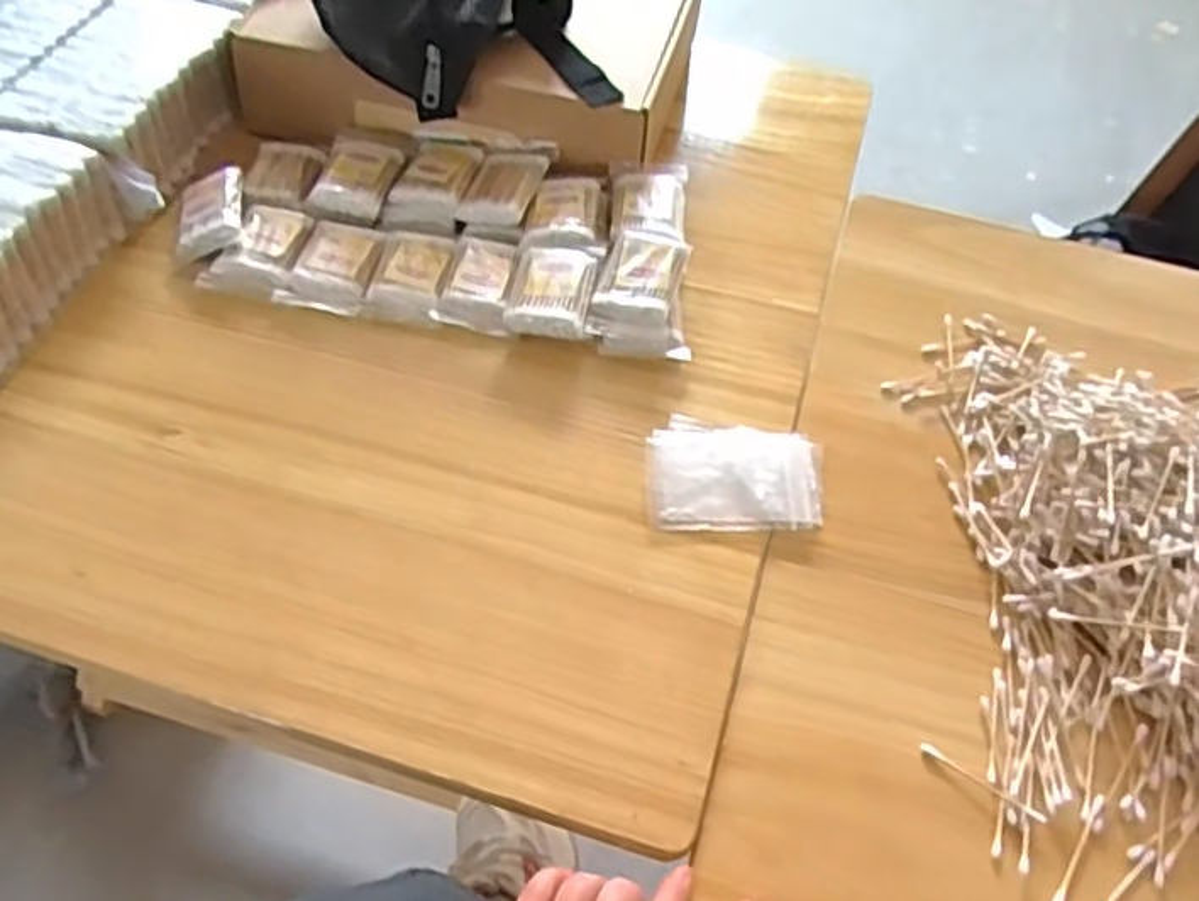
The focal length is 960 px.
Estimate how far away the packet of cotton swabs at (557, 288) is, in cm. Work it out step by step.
Opposite edges: (561, 247), (541, 336)
Real span ~ 6.7 cm
Span in the image = sqrt((561 - 541)**2 + (336 - 247)**2) = 91 px
Distance = focal length * real span / span in the image = 960 * 6.7 / 91 = 70.7 cm
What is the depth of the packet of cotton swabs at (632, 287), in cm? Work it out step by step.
Opposite edges: (638, 231), (639, 358)
Real span ~ 9.5 cm
Span in the image = sqrt((639 - 638)**2 + (358 - 231)**2) = 127 px
Distance = focal length * real span / span in the image = 960 * 9.5 / 127 = 71.8 cm
